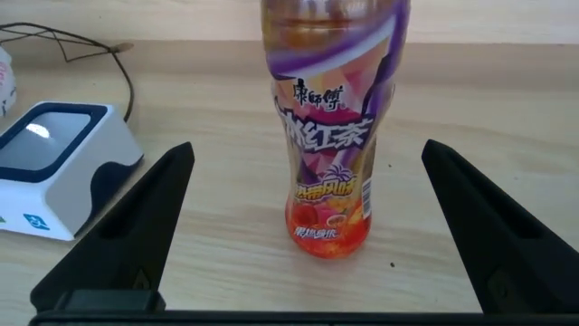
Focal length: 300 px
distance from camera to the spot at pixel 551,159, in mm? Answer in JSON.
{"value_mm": 284}
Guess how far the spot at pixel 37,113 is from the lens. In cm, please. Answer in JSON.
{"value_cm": 28.8}
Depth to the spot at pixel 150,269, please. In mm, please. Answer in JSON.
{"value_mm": 84}
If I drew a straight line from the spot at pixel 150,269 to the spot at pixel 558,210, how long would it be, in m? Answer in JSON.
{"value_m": 0.312}
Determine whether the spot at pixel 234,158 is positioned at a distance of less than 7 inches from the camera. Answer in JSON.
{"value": false}
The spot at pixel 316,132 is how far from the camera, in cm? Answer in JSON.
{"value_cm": 13.5}
